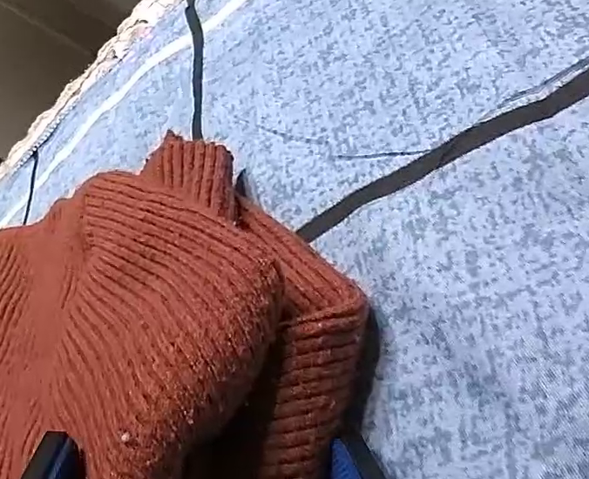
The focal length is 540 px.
> Taking depth into account, what's the distance between pixel (406, 96) and pixel (104, 91)?
8.3 in
> Is pixel (55, 169) or is pixel (341, 316) the farther one from the camera?
pixel (55, 169)
> From where this photo was taken, how far away is pixel (406, 96)?
6.1 in
> What's the distance from my viewpoint to pixel (397, 366)?
4.7 in
